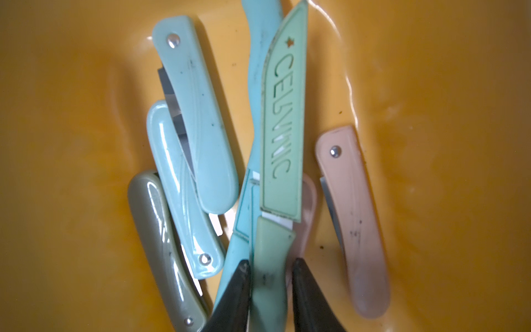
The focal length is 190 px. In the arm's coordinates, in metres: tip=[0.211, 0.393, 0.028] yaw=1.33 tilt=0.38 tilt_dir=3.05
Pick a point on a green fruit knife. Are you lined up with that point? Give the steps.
Green fruit knife: pixel (283, 129)
Spot straight below the gripper: (267, 271)
Gap right in the picture: about 0.007 m
Gap up in the picture: about 0.065 m
Picture right, in the arm's axes = (cos(yaw), sin(yaw)) = (cos(1.33), sin(1.33)) = (0.238, 0.971)
Picture up, in the arm's axes = (-sin(yaw), cos(yaw)) = (-0.971, 0.238)
Move = gap right * picture right + gap up * picture up = 0.007 * (0.238, 0.971) + 0.065 * (-0.971, 0.238) = (-0.061, 0.022) m
New position = tip + move = (0.211, 0.393) + (-0.061, 0.022) = (0.150, 0.415) m
Distance to move = sqrt((-0.061)^2 + 0.022^2) = 0.065 m
Lined up (within 0.02 m)? 0.065 >= 0.02, so no
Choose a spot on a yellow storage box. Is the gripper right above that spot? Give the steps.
Yellow storage box: pixel (72, 115)
Spot straight below the gripper: (267, 271)
Gap right in the picture: about -0.096 m
Gap up in the picture: about 0.072 m
Picture right, in the arm's axes = (cos(yaw), sin(yaw)) = (cos(1.33), sin(1.33)) = (0.238, 0.971)
Picture up, in the arm's axes = (-sin(yaw), cos(yaw)) = (-0.971, 0.238)
Move = gap right * picture right + gap up * picture up = -0.096 * (0.238, 0.971) + 0.072 * (-0.971, 0.238) = (-0.093, -0.076) m
New position = tip + move = (0.211, 0.393) + (-0.093, -0.076) = (0.118, 0.317) m
Distance to move = sqrt((-0.093)^2 + (-0.076)^2) = 0.120 m
Lined up (within 0.02 m)? 0.120 >= 0.02, so no
